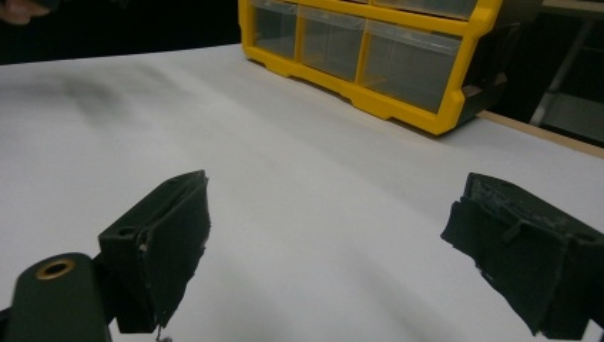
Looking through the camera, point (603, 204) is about 10.6 inches away.
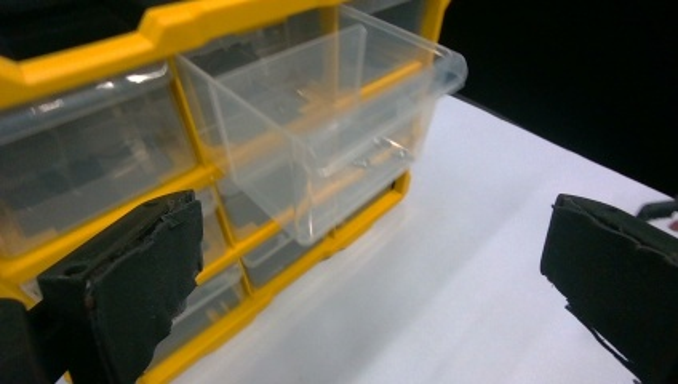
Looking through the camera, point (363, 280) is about 16.5 inches away.
